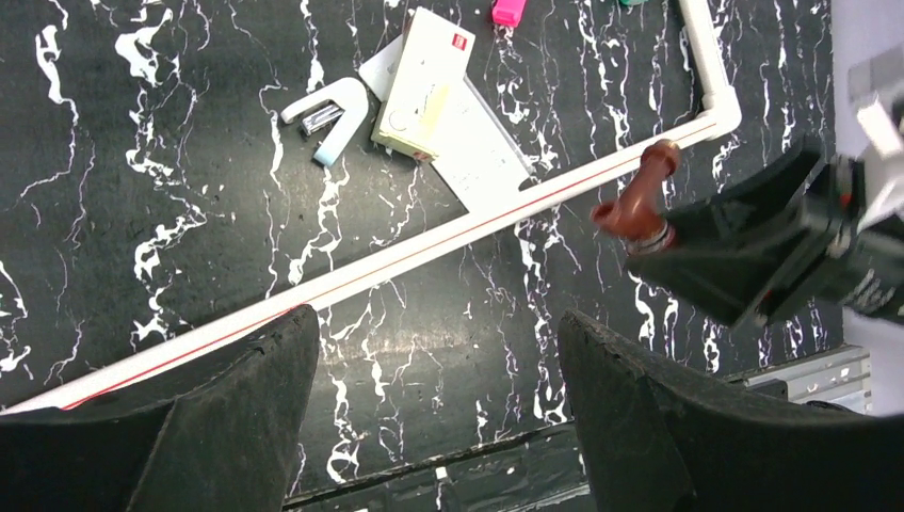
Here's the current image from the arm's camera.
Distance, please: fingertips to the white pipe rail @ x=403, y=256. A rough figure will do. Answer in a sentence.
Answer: The separation between the fingertips and the white pipe rail @ x=403, y=256 measures 25 cm.
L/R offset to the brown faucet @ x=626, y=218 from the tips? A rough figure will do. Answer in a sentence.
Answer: For the fingers to line up with the brown faucet @ x=626, y=218, the hand should shift 12 cm right.
